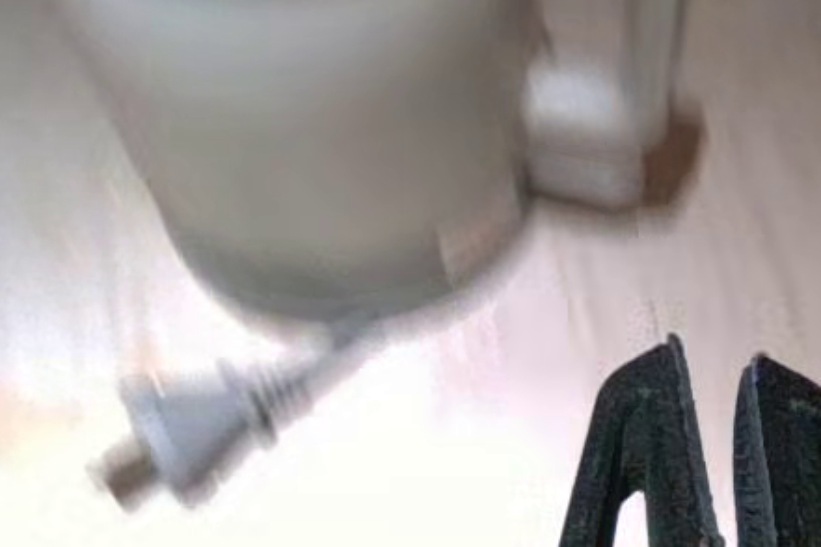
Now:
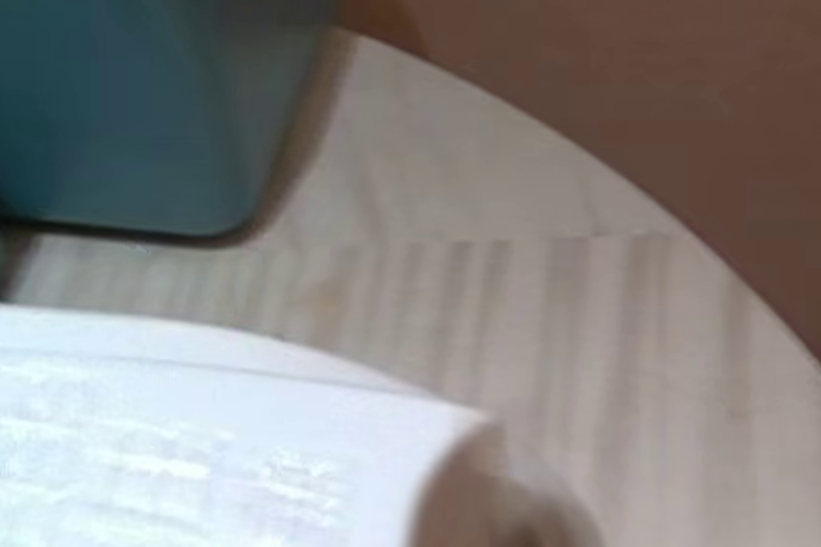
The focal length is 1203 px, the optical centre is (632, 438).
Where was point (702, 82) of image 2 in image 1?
out of view
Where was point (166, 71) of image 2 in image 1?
out of view
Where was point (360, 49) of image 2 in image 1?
out of view
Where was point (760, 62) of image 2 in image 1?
out of view
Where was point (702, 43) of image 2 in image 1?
out of view
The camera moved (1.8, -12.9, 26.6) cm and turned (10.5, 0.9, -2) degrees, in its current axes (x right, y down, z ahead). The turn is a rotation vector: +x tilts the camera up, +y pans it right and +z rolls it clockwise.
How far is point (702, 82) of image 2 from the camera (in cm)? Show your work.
In image 1: out of view, so can't triangulate
Estimated depth: about 47.0 cm
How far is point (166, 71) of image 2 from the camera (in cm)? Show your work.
In image 1: out of view, so can't triangulate
Estimated depth: about 24.8 cm
